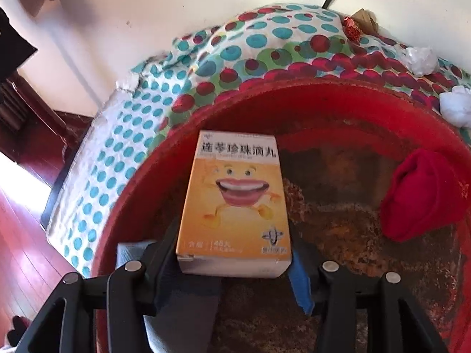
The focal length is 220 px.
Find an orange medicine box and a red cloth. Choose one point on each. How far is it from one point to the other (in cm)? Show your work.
Orange medicine box: pixel (234, 231), depth ≈ 9.6 cm
Red cloth: pixel (415, 187), depth ≈ 9.6 cm
Difference across the image ≈ 10.9 cm
Depth difference = 9.6 - 9.6 = 0.0 cm
Distance = √(difference across the image² + depth difference²) = √(10.9² + 0.0²) = 10.9 cm
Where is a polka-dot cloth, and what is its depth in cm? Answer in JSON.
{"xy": [281, 41], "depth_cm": 22.5}
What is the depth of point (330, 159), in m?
0.164
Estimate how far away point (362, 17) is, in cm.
24.3
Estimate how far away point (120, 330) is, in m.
0.043
